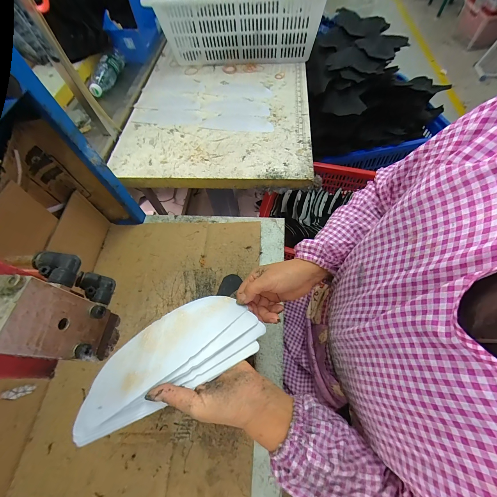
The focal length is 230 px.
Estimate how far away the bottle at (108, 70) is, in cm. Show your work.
Opposite edges: (119, 51), (93, 96)
Actual span: about 17.9 cm
Span in the image = sqrt((119 - 93)^2 + (96 - 51)^2) = 52 px
Depth = focal length * actual span / span in the image = 230 * 17.9 / 52 = 79.2 cm
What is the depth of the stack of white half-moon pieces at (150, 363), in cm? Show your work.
Opposite edges: (72, 433), (264, 324)
Actual span: about 27.5 cm
Span in the image = sqrt((264 - 72)^2 + (433 - 324)^2) = 221 px
Depth = focal length * actual span / span in the image = 230 * 27.5 / 221 = 28.6 cm
